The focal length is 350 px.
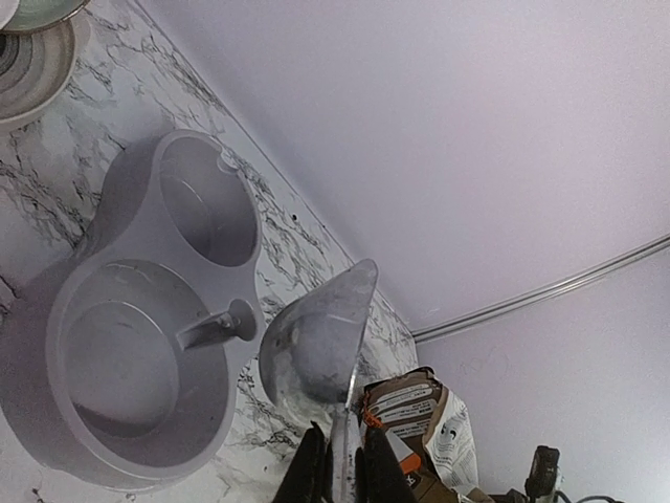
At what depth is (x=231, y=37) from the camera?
1.339 feet

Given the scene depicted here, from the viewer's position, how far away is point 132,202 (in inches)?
8.17

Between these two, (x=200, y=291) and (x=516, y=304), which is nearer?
(x=200, y=291)

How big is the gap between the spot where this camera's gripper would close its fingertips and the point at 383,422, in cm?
33.2

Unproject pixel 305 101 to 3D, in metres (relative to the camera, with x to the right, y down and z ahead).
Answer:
(-0.055, -0.238, 0.498)

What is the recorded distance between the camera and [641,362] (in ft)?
2.26

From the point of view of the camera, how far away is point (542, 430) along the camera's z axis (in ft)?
2.44

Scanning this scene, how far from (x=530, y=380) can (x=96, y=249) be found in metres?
1.00

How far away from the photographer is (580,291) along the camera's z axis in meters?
0.90

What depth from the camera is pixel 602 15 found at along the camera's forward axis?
14.65 inches

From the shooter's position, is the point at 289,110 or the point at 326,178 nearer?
the point at 289,110

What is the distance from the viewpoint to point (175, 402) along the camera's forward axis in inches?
8.54

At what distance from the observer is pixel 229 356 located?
0.770 ft

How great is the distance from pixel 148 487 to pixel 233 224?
0.25m

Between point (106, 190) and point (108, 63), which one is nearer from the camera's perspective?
point (106, 190)

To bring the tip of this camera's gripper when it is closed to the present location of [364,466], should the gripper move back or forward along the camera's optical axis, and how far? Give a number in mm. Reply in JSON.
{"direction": "back", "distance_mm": 23}

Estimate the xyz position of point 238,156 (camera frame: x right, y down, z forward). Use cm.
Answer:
(-13.9, -13.7, 44.9)

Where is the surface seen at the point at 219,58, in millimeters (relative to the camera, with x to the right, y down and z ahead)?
(-175, -285, 429)

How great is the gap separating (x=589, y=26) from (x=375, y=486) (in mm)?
672

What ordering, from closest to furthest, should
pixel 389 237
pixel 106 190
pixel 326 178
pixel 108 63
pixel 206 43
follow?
pixel 106 190
pixel 108 63
pixel 206 43
pixel 326 178
pixel 389 237

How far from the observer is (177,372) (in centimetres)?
23.1

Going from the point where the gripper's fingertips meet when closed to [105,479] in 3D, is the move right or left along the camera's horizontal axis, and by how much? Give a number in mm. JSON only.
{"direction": "left", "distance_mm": 129}

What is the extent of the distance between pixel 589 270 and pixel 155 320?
111.0 centimetres

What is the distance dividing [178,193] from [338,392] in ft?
0.91

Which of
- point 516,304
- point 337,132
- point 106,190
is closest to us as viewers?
point 106,190

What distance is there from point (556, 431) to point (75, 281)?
1001mm

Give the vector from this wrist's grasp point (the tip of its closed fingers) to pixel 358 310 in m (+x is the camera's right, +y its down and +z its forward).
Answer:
(0.005, -0.035, 0.026)
